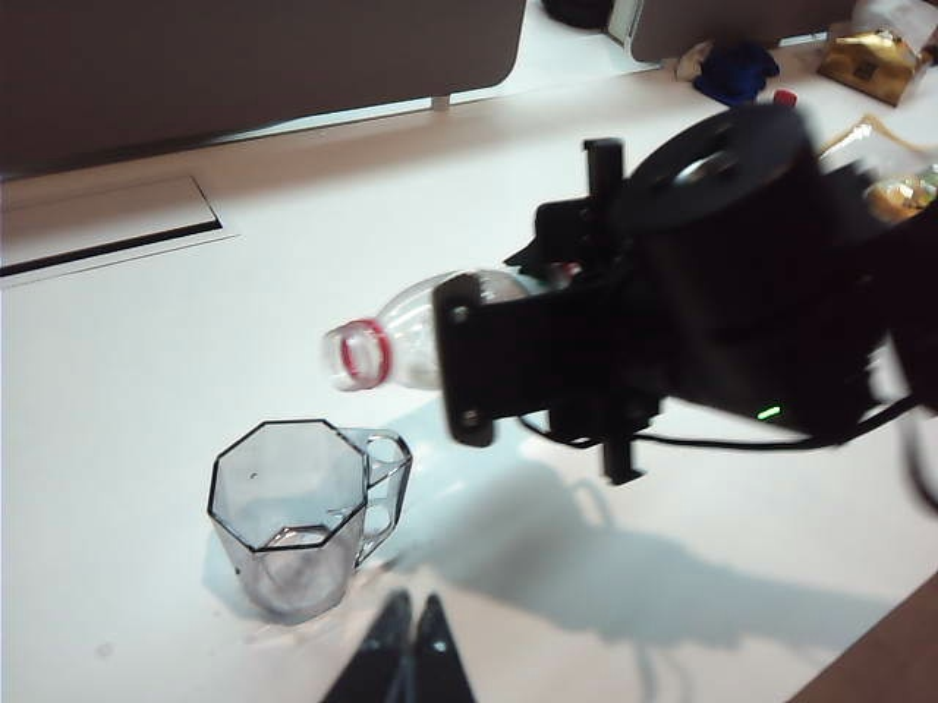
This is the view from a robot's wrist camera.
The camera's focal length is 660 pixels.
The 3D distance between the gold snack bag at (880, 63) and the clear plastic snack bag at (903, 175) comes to 28.3 centimeters.
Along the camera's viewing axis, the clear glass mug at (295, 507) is 42.2 centimeters out.
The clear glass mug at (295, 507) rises 10.4 centimeters from the work surface.
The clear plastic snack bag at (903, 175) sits 88.1 centimeters from the camera.
